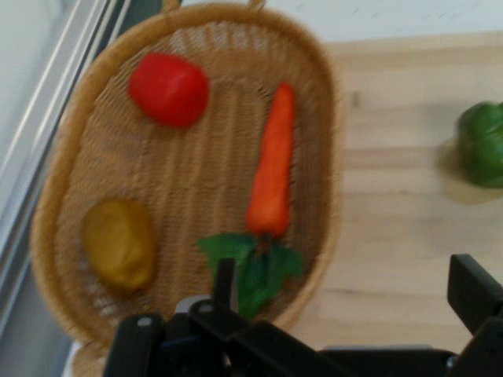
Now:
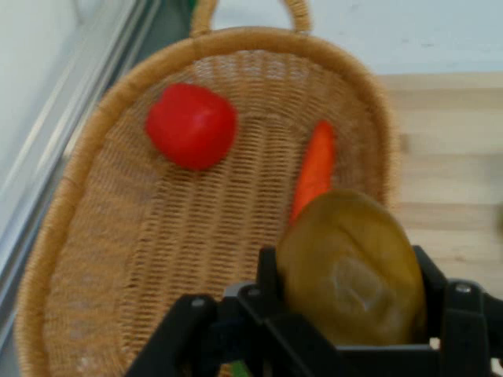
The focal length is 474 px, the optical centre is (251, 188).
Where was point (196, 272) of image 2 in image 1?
[182, 213]
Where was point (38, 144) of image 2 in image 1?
[35, 115]
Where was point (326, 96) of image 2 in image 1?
[287, 60]
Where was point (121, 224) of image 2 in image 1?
[115, 176]
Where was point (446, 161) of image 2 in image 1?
[388, 112]
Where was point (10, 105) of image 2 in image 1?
[8, 81]
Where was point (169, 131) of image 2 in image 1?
[153, 93]
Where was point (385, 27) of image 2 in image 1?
[338, 1]
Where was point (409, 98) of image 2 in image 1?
[358, 61]
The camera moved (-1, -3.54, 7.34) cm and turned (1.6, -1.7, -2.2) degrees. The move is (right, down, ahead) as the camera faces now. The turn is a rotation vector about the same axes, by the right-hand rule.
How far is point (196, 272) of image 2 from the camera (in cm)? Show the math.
In image 1: (182, 213)
Lens distortion: small
Without the rotation = (182, 213) rotated by (-1.6, 1.7, 2.2) degrees = (195, 224)
Shift in y = 224 - 272 = -48 px
Pixels from centre = 224 - 188 = 36 px
Depth = (focal length * move down - pixels from centre * move ahead) / shift = (474 * (-3.54) - 36 * 7.34) / (-48) = (-1677.96 - 264.24) / (-48) = -1942.2 / (-48) = 40.5 cm
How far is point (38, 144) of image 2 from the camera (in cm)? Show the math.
In image 1: (35, 115)
Lens distortion: small
Without the rotation = (35, 115) rotated by (-1.6, 1.7, 2.2) degrees = (55, 122)
Shift in y = 122 - 144 = -22 px
Pixels from centre = 122 - 188 = -66 px
Depth = (focal length * move down - pixels from centre * move ahead) / shift = (474 * (-3.54) - (-66) * 7.34) / (-22) = (-1677.96 - (-484.44)) / (-22) = -1193.52 / (-22) = 54.3 cm
